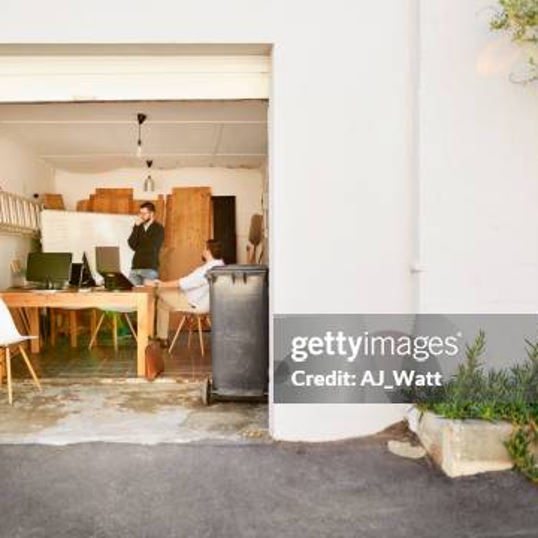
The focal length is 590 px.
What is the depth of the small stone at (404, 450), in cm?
377.3
